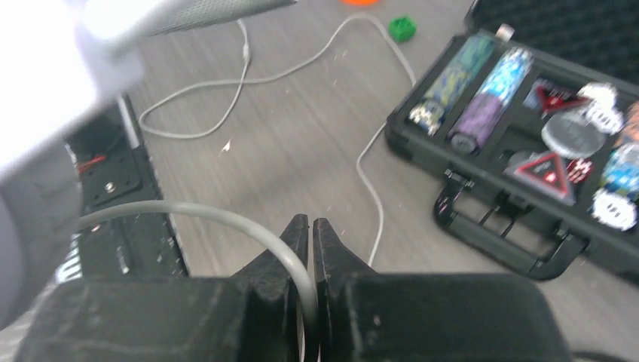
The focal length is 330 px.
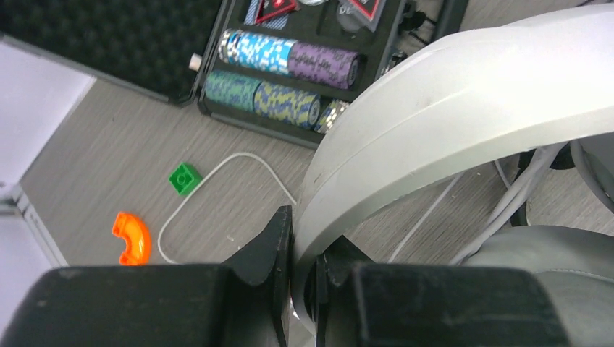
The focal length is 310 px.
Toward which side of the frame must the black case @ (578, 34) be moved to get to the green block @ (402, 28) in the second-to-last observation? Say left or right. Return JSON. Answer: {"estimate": "left"}
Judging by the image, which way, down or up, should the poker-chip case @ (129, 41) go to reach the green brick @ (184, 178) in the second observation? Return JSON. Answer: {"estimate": "down"}
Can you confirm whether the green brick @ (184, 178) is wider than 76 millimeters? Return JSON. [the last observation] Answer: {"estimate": false}
